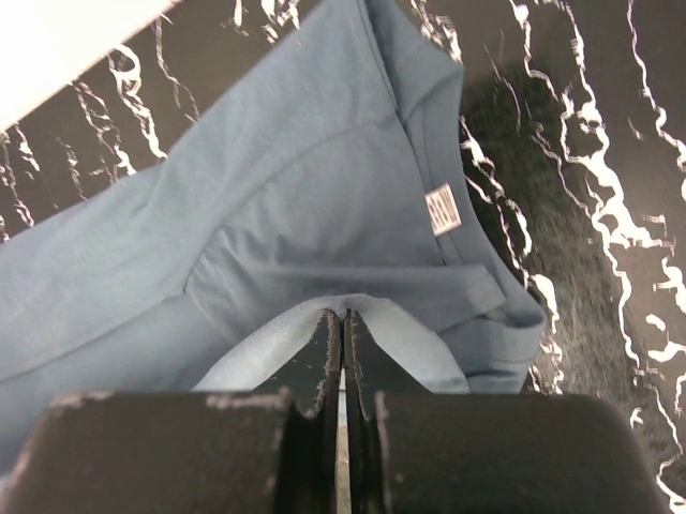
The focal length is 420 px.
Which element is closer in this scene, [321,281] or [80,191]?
[321,281]

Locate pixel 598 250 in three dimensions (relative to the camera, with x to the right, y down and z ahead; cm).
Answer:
(15.3, -0.7, 25.4)

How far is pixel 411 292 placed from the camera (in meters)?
0.289

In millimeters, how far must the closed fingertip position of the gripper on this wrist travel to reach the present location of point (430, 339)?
91

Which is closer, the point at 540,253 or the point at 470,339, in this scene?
the point at 540,253

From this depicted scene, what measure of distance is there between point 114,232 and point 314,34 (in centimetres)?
22.8

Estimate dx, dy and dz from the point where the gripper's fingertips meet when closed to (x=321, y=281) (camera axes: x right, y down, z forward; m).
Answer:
(-0.018, -0.005, 0.161)

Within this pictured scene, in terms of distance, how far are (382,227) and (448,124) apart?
7.8 cm

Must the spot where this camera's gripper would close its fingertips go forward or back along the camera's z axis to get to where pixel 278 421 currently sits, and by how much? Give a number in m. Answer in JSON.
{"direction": "back", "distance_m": 0.107}

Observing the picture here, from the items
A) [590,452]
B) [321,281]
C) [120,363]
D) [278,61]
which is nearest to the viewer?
[590,452]

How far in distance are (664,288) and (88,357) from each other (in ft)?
1.554

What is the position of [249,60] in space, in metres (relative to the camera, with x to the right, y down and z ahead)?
(-0.069, -0.141, 0.291)

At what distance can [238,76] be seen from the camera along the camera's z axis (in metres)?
0.296

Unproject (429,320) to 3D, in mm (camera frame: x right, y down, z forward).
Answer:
(56, 41, 289)

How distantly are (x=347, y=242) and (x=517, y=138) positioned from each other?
12.8cm

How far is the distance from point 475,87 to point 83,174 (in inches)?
12.71

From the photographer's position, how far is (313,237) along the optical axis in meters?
0.305

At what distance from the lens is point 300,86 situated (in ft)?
0.883

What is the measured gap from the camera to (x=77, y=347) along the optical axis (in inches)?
15.85

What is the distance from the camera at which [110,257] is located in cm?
35.8

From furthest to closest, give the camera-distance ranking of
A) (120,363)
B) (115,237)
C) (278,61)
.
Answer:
(120,363), (115,237), (278,61)

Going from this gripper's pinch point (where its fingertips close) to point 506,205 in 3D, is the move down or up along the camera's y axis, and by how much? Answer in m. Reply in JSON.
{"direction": "up", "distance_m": 0.055}

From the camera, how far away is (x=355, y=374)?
0.289ft

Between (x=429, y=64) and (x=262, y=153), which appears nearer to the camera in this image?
(x=429, y=64)

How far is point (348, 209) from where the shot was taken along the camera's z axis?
293 millimetres

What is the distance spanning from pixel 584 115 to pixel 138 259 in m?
0.341

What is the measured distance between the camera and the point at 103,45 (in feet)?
1.053
